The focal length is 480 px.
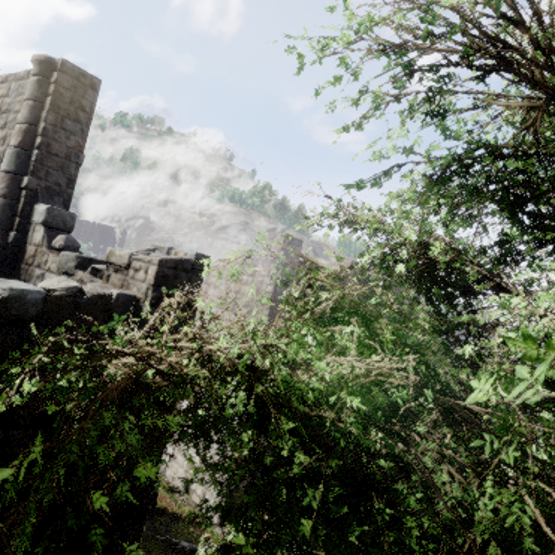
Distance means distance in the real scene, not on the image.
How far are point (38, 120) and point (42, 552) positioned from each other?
34.9 feet

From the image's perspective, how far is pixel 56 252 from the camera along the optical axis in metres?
10.0

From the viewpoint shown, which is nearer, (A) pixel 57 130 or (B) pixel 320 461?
(B) pixel 320 461

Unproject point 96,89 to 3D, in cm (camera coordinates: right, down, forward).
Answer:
(-467, -486, 1135)

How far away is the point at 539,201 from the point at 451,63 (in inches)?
46.7

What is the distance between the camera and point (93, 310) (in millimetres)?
7387

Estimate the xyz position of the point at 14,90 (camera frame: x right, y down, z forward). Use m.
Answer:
(-7.18, -5.06, 11.65)

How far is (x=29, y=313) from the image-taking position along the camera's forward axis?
253 inches

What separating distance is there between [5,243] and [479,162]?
10495mm

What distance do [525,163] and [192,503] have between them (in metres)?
23.0

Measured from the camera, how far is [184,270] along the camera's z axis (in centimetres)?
852

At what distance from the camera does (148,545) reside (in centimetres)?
1816

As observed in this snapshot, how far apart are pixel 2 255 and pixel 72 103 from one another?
4.04m

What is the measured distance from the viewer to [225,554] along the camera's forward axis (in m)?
8.60

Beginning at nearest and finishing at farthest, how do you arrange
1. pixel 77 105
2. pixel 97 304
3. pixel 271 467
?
pixel 271 467, pixel 97 304, pixel 77 105

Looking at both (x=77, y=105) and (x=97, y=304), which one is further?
(x=77, y=105)

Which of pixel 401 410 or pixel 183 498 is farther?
pixel 183 498

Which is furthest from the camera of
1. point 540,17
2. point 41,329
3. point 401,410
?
point 41,329

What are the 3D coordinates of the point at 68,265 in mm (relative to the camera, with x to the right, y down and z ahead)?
(-4319, -227, 9480)

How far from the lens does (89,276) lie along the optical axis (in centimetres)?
923

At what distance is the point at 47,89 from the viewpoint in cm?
1045

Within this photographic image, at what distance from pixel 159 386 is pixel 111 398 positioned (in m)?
0.62

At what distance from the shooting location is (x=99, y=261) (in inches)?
387
